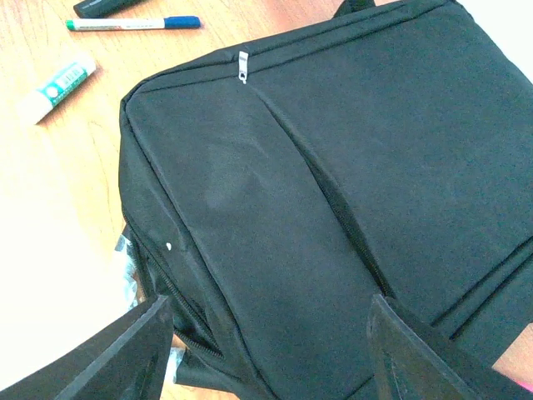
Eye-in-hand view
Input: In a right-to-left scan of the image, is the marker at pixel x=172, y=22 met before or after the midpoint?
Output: after
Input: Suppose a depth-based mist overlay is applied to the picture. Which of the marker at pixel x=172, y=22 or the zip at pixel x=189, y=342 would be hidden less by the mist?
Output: the zip
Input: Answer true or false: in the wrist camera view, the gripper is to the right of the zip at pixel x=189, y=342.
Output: true
